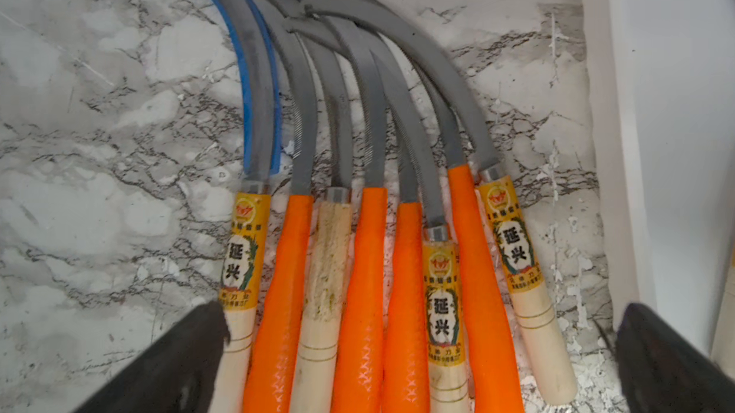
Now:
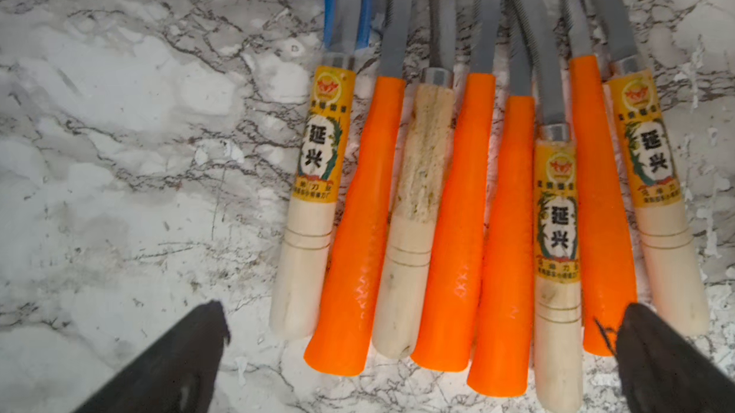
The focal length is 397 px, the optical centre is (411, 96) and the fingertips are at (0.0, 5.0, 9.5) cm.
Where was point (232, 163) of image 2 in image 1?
[169, 276]
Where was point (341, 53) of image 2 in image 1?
[256, 181]
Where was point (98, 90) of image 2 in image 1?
[55, 221]
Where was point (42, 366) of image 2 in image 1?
out of view
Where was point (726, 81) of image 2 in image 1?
[579, 176]
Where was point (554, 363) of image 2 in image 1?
out of view
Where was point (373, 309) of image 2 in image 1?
[288, 401]
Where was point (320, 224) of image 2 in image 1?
[240, 329]
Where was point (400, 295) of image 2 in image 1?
[307, 388]
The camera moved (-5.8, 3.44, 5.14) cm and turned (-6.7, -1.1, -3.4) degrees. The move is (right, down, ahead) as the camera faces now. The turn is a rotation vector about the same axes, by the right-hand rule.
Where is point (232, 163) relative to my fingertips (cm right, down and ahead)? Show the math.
In image 1: (169, 276)
Lens distortion: small
Without the rotation = (169, 276) rotated by (6.7, 1.1, 3.4) degrees = (181, 208)
Disparity in x = 181 - 232 = -51 px
Pixels from centre = 181 - 411 = -230 px
Depth = (focal length * move right - pixels from centre * move ahead) / disparity = (397 * (-5.8) - (-230) * 5.14) / (-51) = (-2302.6 - (-1182.2)) / (-51) = -1120.4 / (-51) = 22.0 cm
Right of the camera ~ -9.9 cm
Down from the camera ~ 3.4 cm
From the fingertips = (right, down, depth) - fingertips = (-9.9, 3.4, 22.0) - (0.0, 5.0, 9.5) = (-9.9, -1.6, 12.5) cm
Would the fingertips close on that exact spot? no
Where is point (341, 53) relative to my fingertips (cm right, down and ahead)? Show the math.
In image 1: (256, 181)
Lens distortion: small
Without the rotation = (256, 181) rotated by (6.7, 1.1, 3.4) degrees = (264, 124)
Disparity in x = 264 - 341 = -77 px
Pixels from centre = 264 - 411 = -147 px
Depth = (focal length * move right - pixels from centre * move ahead) / disparity = (397 * (-5.8) - (-147) * 5.14) / (-77) = (-2302.6 - (-755.58)) / (-77) = -1547.02 / (-77) = 20.1 cm
Right of the camera ~ -3.5 cm
Down from the camera ~ -2.0 cm
From the fingertips = (right, down, depth) - fingertips = (-3.5, -2.0, 20.1) - (0.0, 5.0, 9.5) = (-3.5, -7.0, 10.6) cm
Would the fingertips close on that exact spot? no
